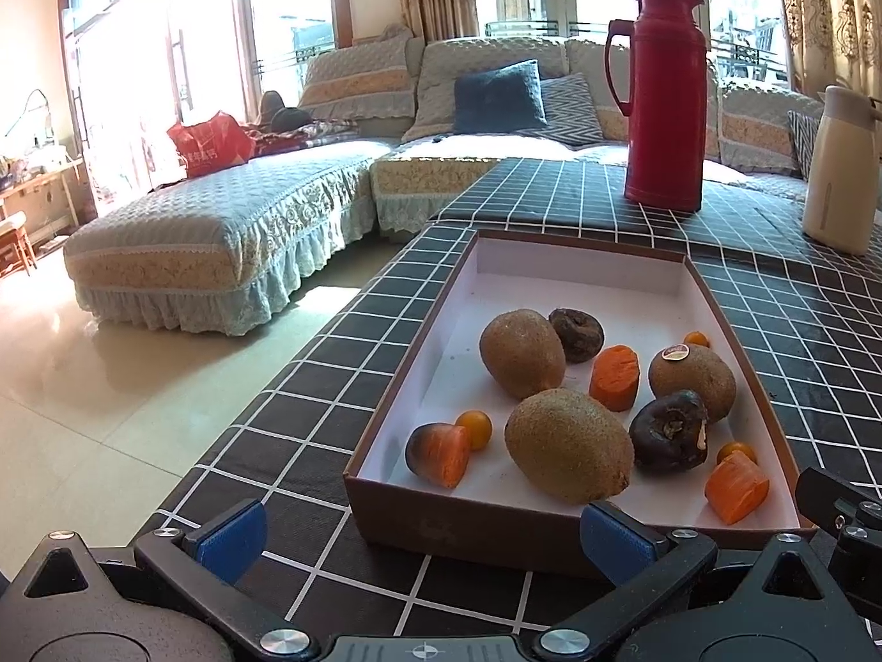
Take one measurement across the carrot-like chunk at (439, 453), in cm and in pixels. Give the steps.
Real size ≈ 3.2 cm
Endpoints: (406, 444), (468, 461)
Size in pixels = √((468 - 406)² + (461 - 444)²) = 64 px
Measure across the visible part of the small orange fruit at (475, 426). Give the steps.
Real size ≈ 2.2 cm
Endpoints: (466, 411), (487, 445)
Size in pixels = √((487 - 466)² + (445 - 411)²) = 40 px
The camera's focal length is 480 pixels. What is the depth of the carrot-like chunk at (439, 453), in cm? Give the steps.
Depth = focal length · real size / size in pixels = 480 · 3.2 / 64 = 24.0 cm
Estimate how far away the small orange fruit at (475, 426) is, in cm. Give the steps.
Depth = focal length · real size / size in pixels = 480 · 2.2 / 40 = 26.4 cm
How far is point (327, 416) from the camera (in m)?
0.30
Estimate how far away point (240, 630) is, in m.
0.06
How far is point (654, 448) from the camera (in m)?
0.23
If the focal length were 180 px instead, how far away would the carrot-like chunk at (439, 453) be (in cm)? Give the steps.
Depth = focal length · real size / size in pixels = 180 · 3.2 / 64 = 9.0 cm
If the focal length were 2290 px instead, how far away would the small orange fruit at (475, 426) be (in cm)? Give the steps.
Depth = focal length · real size / size in pixels = 2290 · 2.2 / 40 = 126.0 cm
